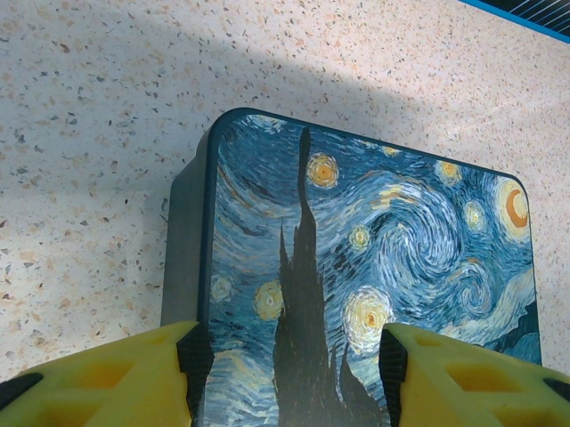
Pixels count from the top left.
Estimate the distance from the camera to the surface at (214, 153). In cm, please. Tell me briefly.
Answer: Depth: 10.1 cm.
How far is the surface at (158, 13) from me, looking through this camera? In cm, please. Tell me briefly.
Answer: Depth: 17.7 cm.
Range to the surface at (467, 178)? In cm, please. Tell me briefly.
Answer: Around 15.7 cm.
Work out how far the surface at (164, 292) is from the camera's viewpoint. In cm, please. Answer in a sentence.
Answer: The camera is 15.4 cm from the surface at (164, 292).
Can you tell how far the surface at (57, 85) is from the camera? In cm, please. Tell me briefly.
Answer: Roughly 15.1 cm from the viewpoint.
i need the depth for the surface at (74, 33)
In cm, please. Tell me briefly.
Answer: Roughly 15.7 cm from the viewpoint.
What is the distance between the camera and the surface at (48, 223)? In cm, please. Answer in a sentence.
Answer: It's about 14.3 cm away.
